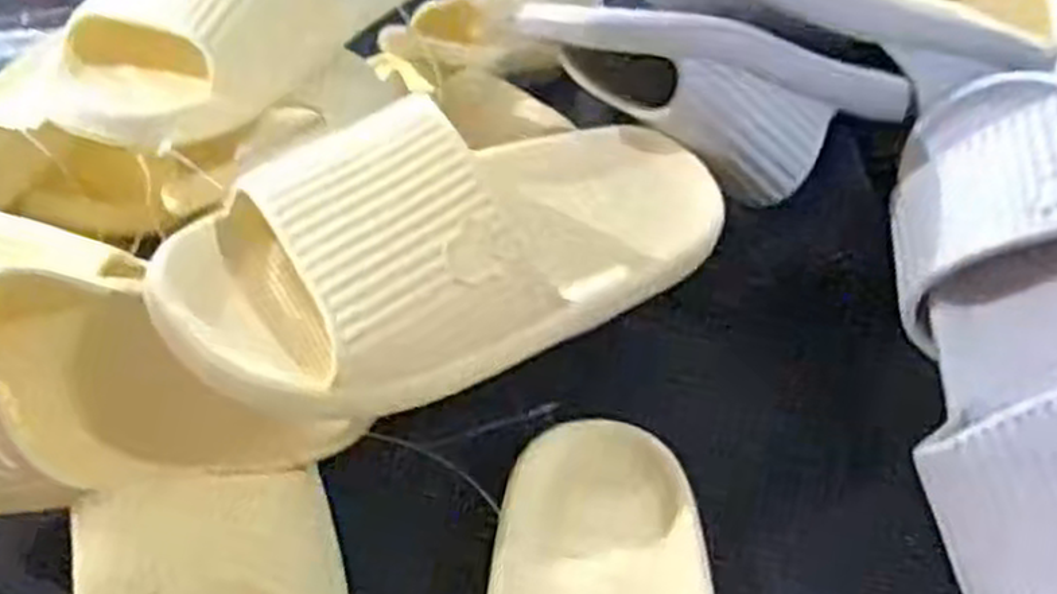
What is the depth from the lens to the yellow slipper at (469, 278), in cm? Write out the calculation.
Opposite edges: (183, 362), (662, 137)
Real span across the line of sight ≈ 22.3 cm
Apparent span = sqrt((662 - 183)^2 + (362 - 137)^2) = 529 px
Focal length ≈ 1020 px
Depth = focal length * real span / apparent span = 1020 * 22.3 / 529 = 43.0 cm
